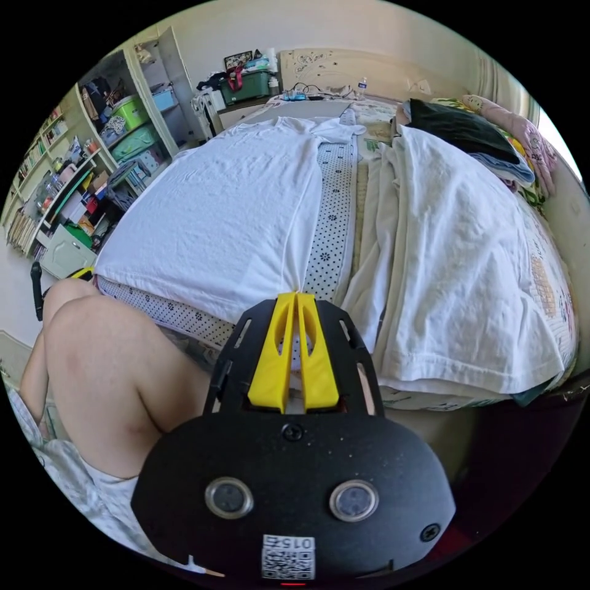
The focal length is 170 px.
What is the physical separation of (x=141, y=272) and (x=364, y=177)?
64.4cm

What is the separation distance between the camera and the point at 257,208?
357 mm

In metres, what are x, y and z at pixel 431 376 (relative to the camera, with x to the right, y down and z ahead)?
(0.197, 0.110, 0.197)

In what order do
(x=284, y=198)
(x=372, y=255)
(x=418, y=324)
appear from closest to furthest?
(x=418, y=324)
(x=372, y=255)
(x=284, y=198)

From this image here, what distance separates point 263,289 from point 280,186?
28.3cm

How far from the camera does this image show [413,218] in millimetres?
236

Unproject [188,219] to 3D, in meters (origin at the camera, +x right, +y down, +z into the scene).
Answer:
(-0.284, -0.214, 0.379)

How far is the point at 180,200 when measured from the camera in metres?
0.424

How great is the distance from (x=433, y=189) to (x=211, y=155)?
2.711ft

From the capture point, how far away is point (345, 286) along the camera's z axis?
0.953 feet

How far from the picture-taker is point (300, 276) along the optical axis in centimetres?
29.4

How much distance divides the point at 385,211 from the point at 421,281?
0.177 m

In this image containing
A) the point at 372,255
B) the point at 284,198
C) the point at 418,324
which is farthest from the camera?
the point at 284,198

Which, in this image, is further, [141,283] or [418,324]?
[141,283]

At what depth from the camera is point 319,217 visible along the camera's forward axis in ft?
1.121

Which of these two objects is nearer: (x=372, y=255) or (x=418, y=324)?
(x=418, y=324)

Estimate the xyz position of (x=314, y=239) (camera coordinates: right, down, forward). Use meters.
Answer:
(0.035, -0.117, 0.322)

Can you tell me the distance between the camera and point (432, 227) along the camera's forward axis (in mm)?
216

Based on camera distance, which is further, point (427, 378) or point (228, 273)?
point (228, 273)

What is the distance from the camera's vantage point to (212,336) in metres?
0.296

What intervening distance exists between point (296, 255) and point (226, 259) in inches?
5.33

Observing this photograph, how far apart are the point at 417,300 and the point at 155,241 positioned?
59.9cm

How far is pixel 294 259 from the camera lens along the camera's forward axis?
30.2cm
